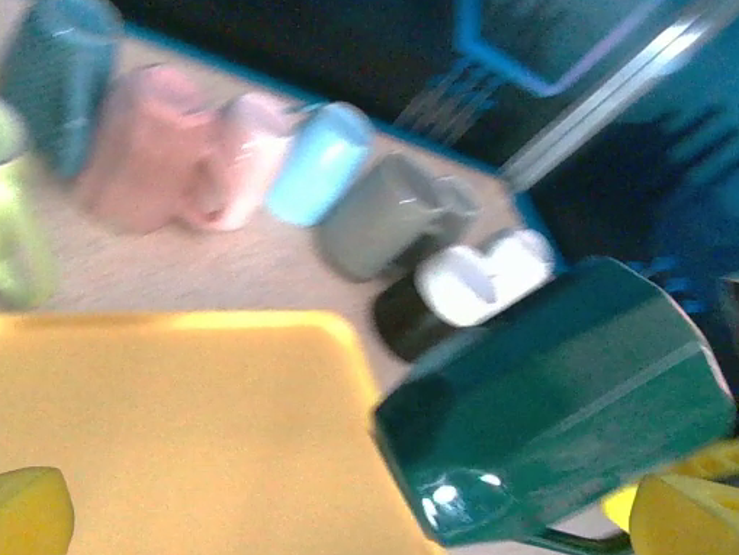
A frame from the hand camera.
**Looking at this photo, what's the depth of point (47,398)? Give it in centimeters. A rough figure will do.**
32 cm.

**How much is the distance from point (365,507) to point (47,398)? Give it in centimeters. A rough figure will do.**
24 cm.

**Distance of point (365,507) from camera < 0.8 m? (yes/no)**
Yes.

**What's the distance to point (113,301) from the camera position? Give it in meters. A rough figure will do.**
0.39 m.

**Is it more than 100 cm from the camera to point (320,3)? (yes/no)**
No.

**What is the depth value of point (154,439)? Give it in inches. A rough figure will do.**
14 in.

